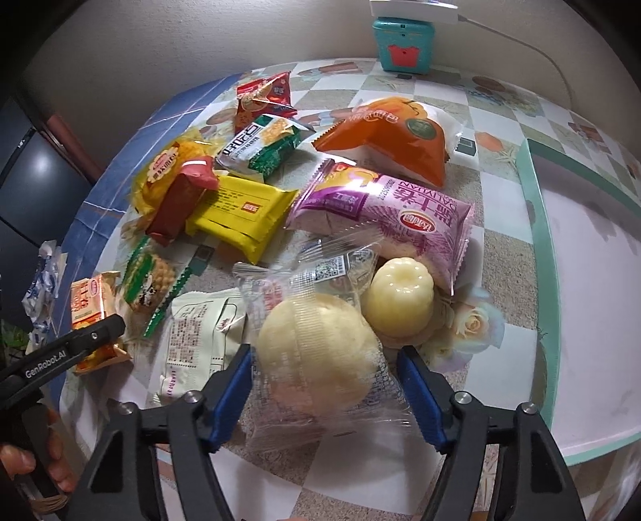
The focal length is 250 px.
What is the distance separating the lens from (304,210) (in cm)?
13.4

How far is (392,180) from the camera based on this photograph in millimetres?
124

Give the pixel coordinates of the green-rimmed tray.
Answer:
(536, 224)

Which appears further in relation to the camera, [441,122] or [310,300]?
[441,122]

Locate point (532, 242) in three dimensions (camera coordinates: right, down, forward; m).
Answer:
(0.149, -0.029, 0.129)

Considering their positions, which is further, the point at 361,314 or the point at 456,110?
the point at 456,110

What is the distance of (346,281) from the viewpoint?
110 mm

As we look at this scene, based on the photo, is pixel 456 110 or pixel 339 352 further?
pixel 456 110

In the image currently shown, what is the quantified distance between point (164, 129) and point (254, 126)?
11.85 inches

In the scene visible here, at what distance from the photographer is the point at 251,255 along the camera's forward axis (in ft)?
0.49

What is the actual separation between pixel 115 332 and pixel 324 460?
0.597 feet

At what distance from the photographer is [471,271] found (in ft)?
0.43

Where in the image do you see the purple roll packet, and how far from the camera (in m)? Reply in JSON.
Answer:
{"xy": [383, 213], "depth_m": 0.116}

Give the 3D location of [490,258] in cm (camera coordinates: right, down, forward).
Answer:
(10.7, -1.5, 13.2)

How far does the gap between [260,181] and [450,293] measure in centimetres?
15.8

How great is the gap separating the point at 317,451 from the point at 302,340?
7.2 centimetres

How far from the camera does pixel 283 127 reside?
17.6cm

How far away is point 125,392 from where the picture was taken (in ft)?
0.47

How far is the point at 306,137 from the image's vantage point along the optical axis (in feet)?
0.62
